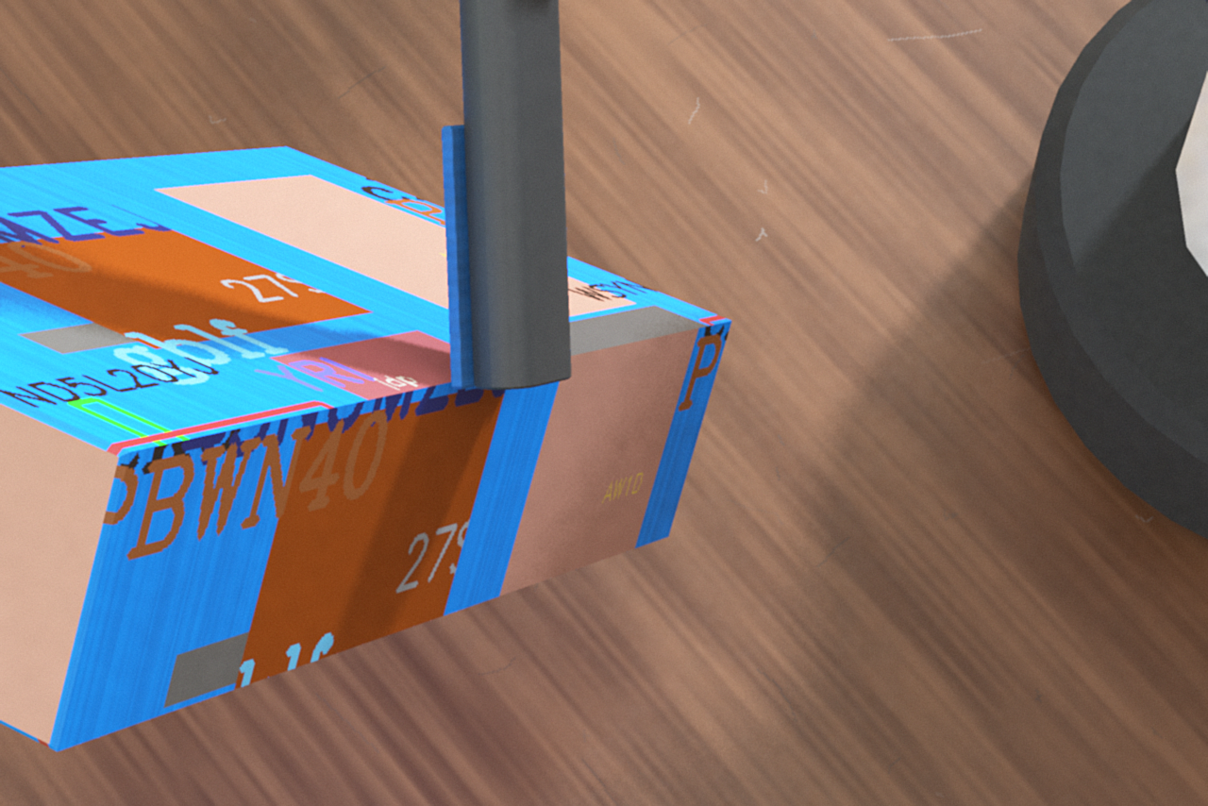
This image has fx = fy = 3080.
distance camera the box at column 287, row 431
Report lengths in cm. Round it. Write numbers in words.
thirty-eight centimetres

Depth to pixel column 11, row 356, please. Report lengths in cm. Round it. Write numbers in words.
thirty-seven centimetres

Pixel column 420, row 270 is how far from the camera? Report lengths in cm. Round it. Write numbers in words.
forty-seven centimetres

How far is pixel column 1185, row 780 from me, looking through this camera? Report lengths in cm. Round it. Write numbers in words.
fifty-three centimetres

